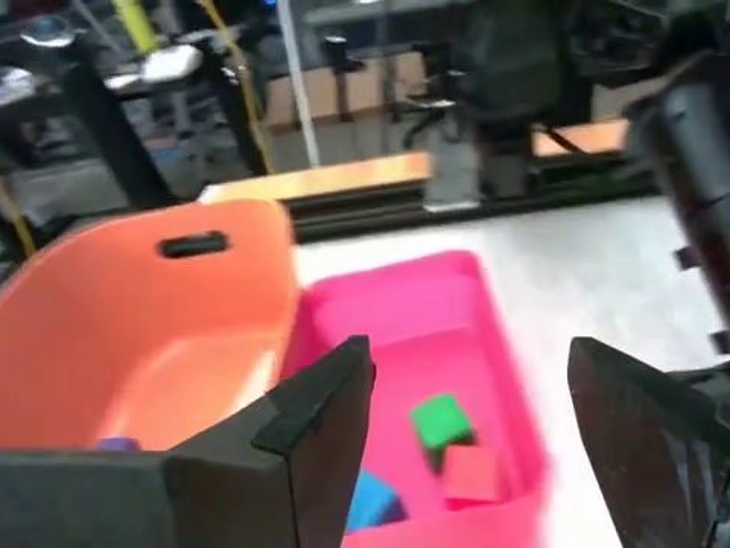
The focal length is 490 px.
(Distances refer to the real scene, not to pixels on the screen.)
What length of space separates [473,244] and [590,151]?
168 millimetres

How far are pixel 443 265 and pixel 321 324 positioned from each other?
9.7 centimetres

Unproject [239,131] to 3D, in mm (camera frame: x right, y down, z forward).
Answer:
(-512, -588, 2099)

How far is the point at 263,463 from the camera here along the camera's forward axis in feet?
0.195

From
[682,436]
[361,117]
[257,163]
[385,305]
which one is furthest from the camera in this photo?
[361,117]

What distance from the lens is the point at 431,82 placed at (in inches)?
119.89

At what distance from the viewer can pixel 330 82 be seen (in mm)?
3335

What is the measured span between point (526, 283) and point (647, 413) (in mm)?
332

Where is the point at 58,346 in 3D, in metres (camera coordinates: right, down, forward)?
(-0.212, 0.050, 0.363)

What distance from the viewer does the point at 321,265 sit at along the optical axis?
1.578ft

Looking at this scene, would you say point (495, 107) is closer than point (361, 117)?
Yes

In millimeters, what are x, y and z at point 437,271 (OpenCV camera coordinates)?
(51, -2, 343)

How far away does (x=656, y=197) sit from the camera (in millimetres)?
431

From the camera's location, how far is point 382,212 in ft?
1.655

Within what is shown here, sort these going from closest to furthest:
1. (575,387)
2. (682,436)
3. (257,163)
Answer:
(682,436)
(575,387)
(257,163)

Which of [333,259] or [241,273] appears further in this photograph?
[333,259]

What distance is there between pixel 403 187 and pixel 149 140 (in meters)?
2.819

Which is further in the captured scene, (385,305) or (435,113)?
(435,113)

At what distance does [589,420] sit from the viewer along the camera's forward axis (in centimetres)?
9.1

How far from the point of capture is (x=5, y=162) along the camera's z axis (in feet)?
11.669

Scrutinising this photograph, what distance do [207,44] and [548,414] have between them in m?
1.916

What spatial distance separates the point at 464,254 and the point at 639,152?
133 mm

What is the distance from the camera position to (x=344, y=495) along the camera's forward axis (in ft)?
0.284
